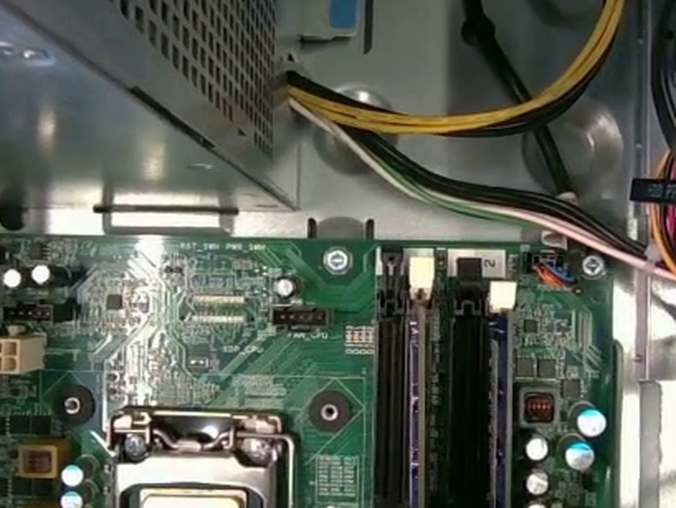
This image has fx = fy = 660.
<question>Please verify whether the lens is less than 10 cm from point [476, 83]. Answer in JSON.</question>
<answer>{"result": false}</answer>
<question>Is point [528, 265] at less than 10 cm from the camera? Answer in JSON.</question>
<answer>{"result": false}</answer>
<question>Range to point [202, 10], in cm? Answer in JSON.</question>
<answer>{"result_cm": 10.5}</answer>
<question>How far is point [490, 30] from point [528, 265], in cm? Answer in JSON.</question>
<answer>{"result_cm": 7.2}</answer>
